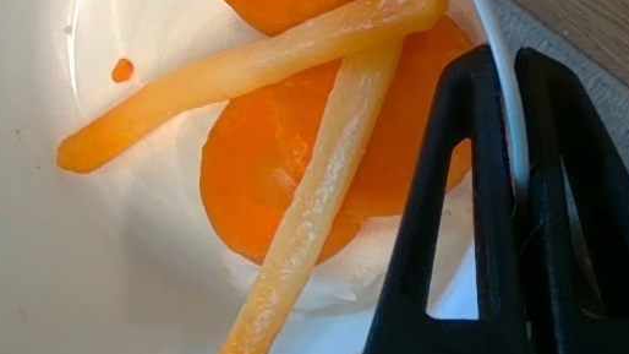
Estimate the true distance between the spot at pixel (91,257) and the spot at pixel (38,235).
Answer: 0.4 inches
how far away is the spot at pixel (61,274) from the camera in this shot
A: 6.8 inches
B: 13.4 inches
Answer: A
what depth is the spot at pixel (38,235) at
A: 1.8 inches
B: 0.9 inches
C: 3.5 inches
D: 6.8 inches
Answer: D
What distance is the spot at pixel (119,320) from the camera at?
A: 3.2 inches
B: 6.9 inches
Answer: B
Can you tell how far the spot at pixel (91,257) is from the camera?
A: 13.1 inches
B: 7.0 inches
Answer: B
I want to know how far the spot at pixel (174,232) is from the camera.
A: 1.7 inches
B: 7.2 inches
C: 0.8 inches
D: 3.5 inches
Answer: B
